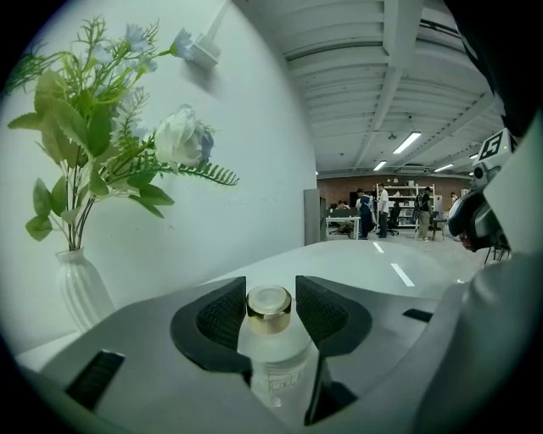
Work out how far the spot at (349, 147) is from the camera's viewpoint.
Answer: 354.8 cm.
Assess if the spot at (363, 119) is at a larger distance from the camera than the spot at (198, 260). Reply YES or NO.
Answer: YES
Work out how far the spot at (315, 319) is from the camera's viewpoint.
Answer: It's 6.8 cm away.
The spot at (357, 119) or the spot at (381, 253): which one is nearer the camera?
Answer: The spot at (381, 253) is closer.
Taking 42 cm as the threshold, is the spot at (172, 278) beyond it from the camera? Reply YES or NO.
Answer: NO
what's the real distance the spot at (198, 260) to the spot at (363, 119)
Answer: It's about 375.9 cm.
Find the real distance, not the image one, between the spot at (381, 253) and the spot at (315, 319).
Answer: About 44.7 cm apart.
